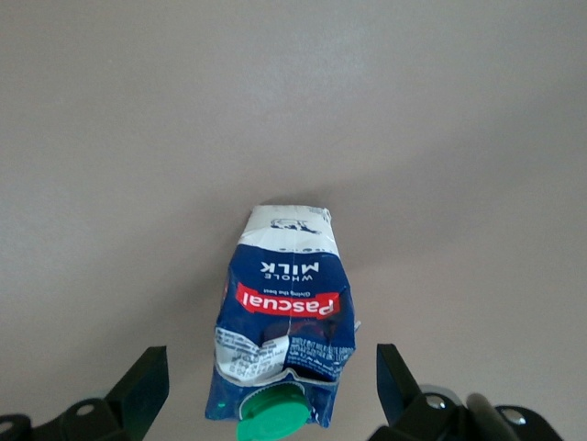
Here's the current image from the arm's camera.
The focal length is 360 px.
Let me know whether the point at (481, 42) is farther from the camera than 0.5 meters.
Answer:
no
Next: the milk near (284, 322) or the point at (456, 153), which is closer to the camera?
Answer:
the milk near (284, 322)
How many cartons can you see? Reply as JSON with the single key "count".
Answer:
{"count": 1}
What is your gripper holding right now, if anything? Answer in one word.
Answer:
Nothing
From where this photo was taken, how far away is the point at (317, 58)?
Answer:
0.316 meters
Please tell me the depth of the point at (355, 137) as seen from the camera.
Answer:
0.334 meters
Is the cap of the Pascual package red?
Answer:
No, it's green.
